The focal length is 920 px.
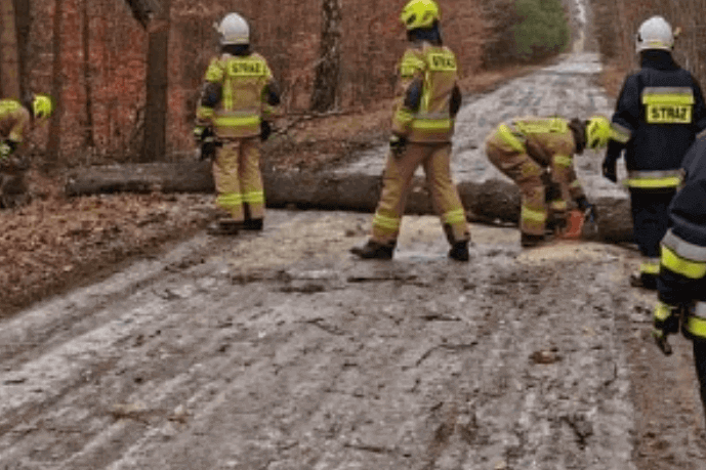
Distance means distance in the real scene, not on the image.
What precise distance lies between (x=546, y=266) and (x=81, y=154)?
1090cm

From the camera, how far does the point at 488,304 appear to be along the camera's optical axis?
701cm

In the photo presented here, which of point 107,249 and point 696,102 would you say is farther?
point 107,249

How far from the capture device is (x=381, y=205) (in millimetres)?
8348

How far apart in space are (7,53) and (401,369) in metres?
7.59

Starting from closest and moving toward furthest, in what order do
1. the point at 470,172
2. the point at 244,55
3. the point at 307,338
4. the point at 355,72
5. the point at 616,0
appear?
the point at 307,338 → the point at 244,55 → the point at 470,172 → the point at 355,72 → the point at 616,0

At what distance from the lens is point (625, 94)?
702 centimetres

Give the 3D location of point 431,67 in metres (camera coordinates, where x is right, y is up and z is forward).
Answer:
(0.69, 1.47, 7.91)

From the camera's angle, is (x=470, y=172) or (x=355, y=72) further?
(x=355, y=72)

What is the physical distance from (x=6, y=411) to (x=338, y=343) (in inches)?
80.1

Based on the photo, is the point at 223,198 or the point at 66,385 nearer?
the point at 66,385

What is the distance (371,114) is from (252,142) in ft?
45.6

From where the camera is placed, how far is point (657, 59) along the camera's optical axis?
23.0 ft

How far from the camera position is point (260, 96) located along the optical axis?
9.46 meters

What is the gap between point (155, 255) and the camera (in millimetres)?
8719

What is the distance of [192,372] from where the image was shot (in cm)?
570

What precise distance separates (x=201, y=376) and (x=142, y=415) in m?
0.63

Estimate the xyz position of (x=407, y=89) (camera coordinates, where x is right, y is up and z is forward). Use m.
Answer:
(0.47, 1.27, 7.90)

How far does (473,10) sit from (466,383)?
3636 centimetres

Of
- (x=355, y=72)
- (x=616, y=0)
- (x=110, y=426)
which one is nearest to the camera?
(x=110, y=426)

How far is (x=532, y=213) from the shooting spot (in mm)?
8824

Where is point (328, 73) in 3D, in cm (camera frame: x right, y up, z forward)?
(-52, 348, 1957)

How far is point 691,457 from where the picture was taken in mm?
4444
